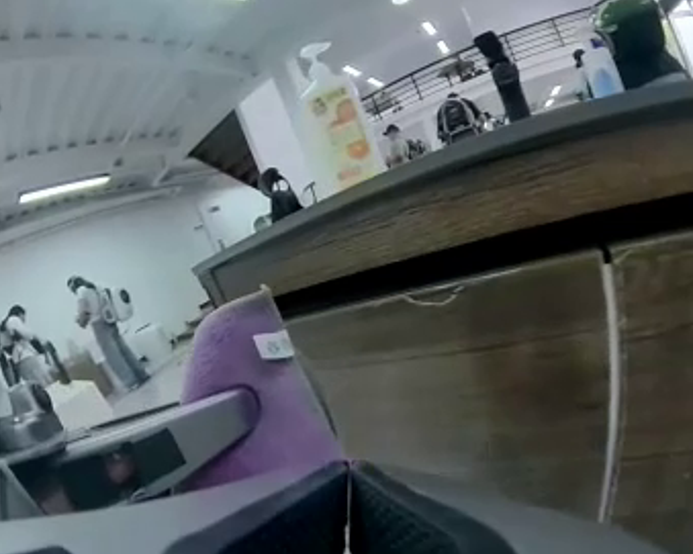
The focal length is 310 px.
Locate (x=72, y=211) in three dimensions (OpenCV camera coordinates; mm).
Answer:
(-3919, -1033, 3590)

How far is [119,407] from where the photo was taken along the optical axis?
8.548 ft

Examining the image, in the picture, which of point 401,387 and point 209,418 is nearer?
point 209,418

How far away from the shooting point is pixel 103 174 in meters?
3.270

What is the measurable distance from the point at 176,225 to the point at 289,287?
556.1 centimetres

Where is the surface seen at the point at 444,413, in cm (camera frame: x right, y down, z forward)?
(9.4, 12.9, 26.8)

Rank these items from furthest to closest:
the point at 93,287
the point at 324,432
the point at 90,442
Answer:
the point at 93,287
the point at 324,432
the point at 90,442

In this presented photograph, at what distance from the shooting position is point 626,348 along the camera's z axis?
6.98 inches

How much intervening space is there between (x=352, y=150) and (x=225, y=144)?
465.5cm

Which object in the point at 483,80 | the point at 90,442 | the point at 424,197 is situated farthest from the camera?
the point at 483,80

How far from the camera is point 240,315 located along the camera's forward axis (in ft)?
0.575

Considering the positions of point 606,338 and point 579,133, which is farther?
point 606,338

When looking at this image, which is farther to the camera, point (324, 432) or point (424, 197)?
point (424, 197)

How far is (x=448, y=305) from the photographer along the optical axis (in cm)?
23.5

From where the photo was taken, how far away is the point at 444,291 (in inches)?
9.17

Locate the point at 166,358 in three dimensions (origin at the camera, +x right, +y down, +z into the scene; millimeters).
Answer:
(-2597, 1134, 3975)

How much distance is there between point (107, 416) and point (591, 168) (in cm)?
168.0

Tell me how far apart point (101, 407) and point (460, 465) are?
150.3 cm

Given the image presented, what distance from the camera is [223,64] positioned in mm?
2823

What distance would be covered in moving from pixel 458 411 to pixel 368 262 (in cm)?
16.2

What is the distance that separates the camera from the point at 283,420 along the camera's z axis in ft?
0.555

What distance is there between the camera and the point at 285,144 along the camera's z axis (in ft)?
12.312

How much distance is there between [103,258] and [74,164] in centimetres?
153.2
